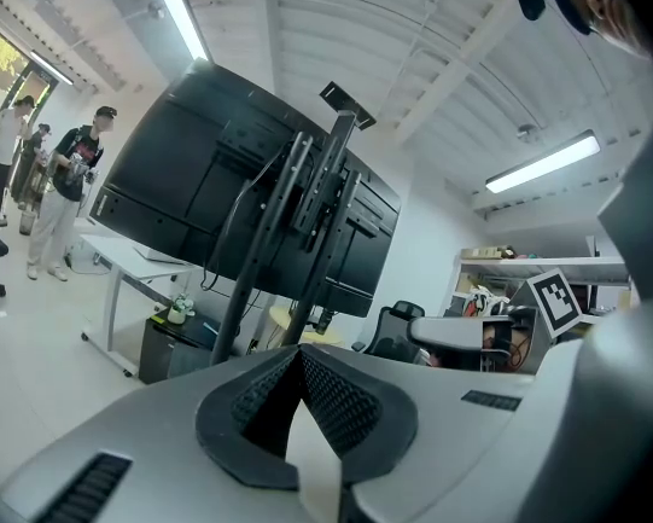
Determine whether the surface at (462, 273) is positioned farther from the camera than the surface at (296, 195).
Yep

What's the spatial distance between the surface at (296, 195) and the surface at (168, 109) in cm?
Approx. 53.1 centimetres

distance from the surface at (174, 116) to the surface at (462, 273) in cm?
Approx. 315.3 centimetres

camera to the surface at (168, 109) distance pls
I need it in cm.
Approx. 33.9 centimetres

Checking: how far is the surface at (157, 304) from my camera right now in cm?
Approx. 158.6 centimetres

closer one? the surface at (406, 121) / the surface at (235, 132)
The surface at (235, 132)

